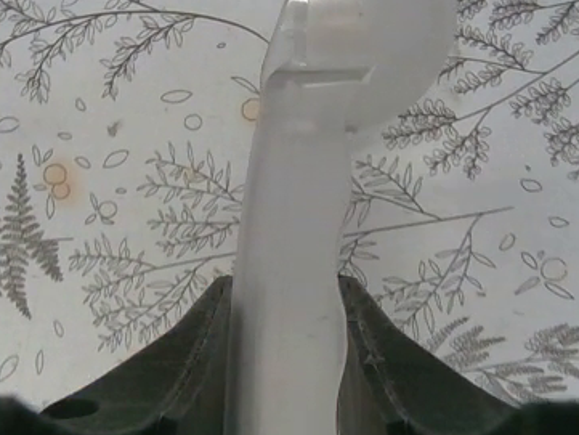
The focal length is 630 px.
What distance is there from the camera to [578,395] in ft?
0.693

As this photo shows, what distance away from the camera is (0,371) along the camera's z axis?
240mm

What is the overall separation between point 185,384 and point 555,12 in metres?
0.184

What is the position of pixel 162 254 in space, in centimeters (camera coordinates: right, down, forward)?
(-4.6, 1.3, 22.9)

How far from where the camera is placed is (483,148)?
0.213 m

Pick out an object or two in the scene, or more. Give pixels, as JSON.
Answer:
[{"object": "clear plastic scoop", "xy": [334, 29]}]

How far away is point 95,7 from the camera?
9.04 inches

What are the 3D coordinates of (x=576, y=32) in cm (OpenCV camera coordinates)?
(9.6, -6.1, 20.7)

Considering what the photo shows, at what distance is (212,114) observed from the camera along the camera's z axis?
22.5 centimetres

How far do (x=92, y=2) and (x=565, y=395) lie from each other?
0.712 feet

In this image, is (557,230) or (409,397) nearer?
(409,397)

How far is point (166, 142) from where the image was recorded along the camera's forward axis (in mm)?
228

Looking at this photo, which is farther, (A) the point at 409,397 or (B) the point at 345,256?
(B) the point at 345,256

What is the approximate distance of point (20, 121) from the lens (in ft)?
0.771

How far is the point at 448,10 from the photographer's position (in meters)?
0.212

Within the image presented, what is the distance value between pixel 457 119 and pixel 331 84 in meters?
0.045

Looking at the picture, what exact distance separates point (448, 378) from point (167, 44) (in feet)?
0.574
